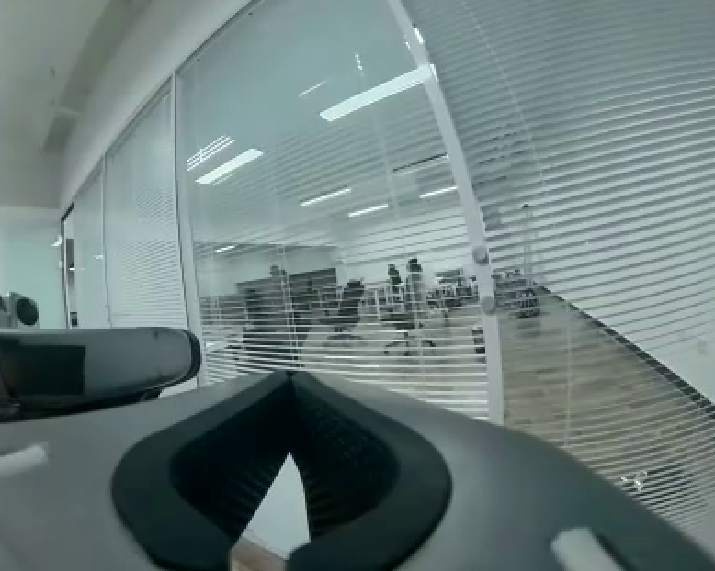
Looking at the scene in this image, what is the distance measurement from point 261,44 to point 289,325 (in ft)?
3.147

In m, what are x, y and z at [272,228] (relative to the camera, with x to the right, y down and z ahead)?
(-0.246, -0.166, 0.773)

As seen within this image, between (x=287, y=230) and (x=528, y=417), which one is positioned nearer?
(x=528, y=417)

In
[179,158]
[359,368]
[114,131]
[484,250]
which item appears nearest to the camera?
[484,250]

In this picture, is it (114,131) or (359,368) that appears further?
(114,131)

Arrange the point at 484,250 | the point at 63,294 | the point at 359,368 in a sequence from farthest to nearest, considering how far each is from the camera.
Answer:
the point at 63,294
the point at 359,368
the point at 484,250

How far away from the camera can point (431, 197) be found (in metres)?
0.597

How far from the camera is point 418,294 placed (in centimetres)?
63.9

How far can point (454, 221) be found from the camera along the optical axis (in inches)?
23.05

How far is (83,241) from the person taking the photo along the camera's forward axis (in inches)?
60.11

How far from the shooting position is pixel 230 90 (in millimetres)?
774

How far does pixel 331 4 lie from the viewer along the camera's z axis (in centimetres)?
59.0

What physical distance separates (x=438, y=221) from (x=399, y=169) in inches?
5.84

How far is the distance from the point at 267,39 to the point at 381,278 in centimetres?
88.7

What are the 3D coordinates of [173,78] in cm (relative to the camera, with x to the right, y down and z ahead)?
(-82.0, -96.2, 88.0)

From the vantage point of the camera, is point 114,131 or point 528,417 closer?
point 528,417

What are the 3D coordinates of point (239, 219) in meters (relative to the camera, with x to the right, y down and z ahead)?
(-0.375, -0.210, 0.816)

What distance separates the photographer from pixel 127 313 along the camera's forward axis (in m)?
1.223

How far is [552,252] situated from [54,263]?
13.388 ft

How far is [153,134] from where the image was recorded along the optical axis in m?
0.986

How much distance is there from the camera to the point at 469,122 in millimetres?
524

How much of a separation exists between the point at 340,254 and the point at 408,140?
321 millimetres

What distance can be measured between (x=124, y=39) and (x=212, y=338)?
2360 mm
